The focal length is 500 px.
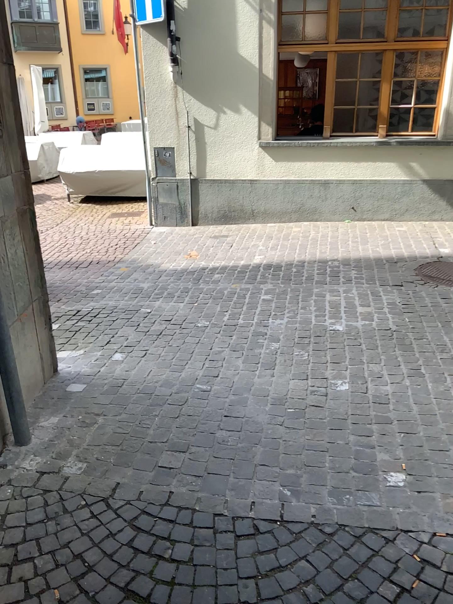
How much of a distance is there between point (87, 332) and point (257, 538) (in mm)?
2374

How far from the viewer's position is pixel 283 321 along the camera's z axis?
3973mm

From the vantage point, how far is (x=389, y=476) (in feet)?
7.28

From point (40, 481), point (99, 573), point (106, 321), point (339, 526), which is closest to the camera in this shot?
point (99, 573)

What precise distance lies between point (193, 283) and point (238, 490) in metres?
2.93

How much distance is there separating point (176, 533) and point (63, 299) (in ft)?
10.5

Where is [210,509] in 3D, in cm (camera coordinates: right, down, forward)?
(-6, 88, 206)

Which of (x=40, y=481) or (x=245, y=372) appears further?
(x=245, y=372)

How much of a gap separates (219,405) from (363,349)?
1187 millimetres

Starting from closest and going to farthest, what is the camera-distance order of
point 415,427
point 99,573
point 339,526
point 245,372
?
point 99,573
point 339,526
point 415,427
point 245,372

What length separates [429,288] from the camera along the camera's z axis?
456 centimetres

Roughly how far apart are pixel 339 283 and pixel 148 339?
79.5 inches

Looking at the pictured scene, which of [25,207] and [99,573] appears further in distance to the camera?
[25,207]

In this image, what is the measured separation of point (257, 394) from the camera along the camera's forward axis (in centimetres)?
294

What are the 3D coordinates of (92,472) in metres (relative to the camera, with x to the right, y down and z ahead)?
(-0.60, 0.80, 2.26)

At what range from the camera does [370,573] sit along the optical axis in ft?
5.80

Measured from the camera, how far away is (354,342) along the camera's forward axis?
3557 millimetres

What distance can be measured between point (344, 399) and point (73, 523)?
1.58 meters

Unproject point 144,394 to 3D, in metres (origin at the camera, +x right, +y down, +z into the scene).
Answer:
(-0.48, 0.58, 2.94)

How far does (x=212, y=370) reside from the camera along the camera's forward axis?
3.22m

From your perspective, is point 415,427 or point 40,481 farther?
point 415,427

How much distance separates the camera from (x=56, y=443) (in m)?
2.45

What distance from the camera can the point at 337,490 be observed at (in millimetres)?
2152
